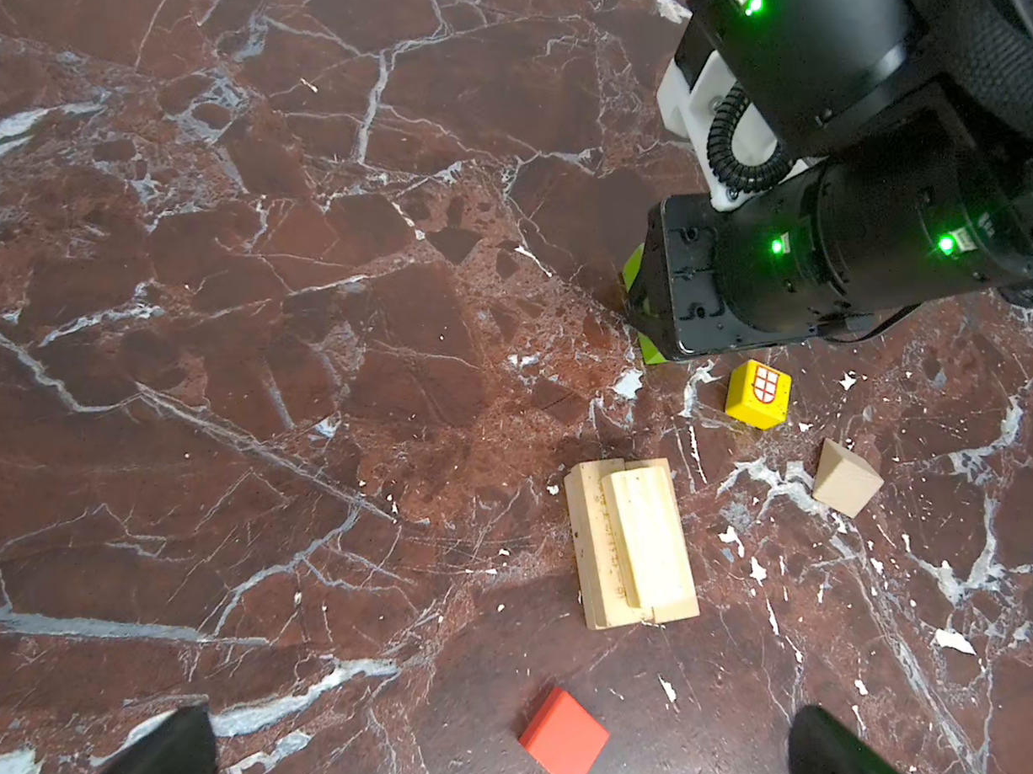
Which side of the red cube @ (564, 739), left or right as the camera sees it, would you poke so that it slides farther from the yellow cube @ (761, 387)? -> right
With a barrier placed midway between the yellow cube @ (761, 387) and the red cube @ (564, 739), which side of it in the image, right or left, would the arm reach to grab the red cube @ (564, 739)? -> left
